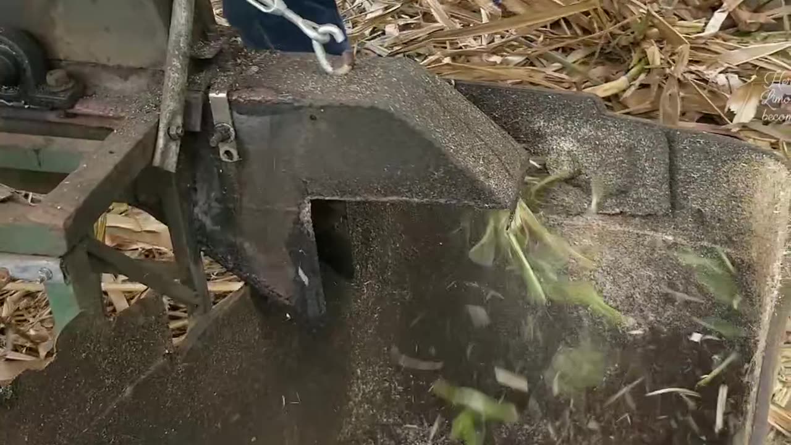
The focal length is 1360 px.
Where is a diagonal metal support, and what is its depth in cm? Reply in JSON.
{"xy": [141, 272], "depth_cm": 139.3}
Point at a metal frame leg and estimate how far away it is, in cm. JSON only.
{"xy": [185, 242], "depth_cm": 148.3}
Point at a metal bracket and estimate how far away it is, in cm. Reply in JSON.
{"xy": [223, 127], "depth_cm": 140.8}
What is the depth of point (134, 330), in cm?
141.5
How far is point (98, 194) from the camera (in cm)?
127.7
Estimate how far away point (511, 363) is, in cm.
193.6
